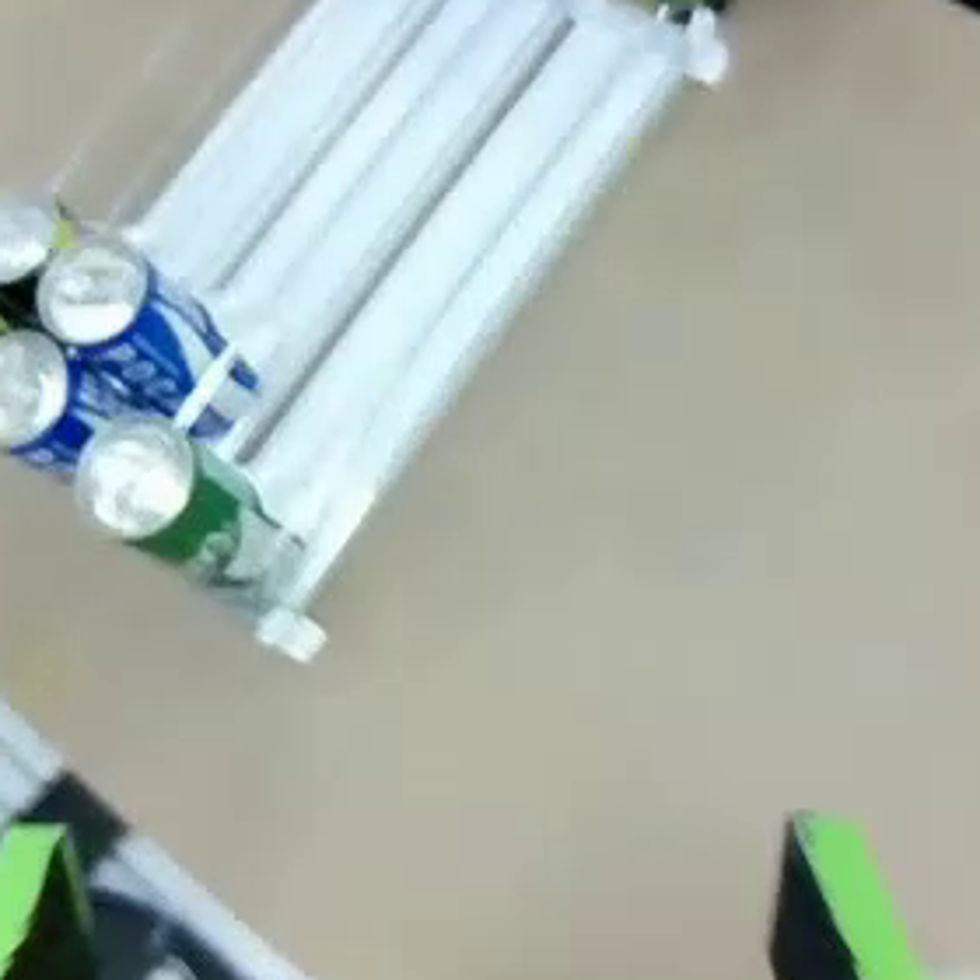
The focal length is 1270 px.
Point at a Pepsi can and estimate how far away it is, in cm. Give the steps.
Location: (33, 400)
Opposite edges: (1, 446), (72, 354)
Size in pixels = √((72 - 1)² + (446 - 354)²) = 116 px
Physical size ≈ 5.0 cm
Depth = focal length × physical size / size in pixels = 1270 × 5.0 / 116 = 54.7 cm
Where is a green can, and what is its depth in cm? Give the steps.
Location: (159, 488)
Opposite edges: (152, 553), (219, 459)
Size in pixels = √((219 - 152)² + (553 - 459)²) = 115 px
Physical size ≈ 4.6 cm
Depth = focal length × physical size / size in pixels = 1270 × 4.6 / 115 = 50.8 cm
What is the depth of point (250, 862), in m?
0.58
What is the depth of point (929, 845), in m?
0.51
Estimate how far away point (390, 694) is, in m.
0.59
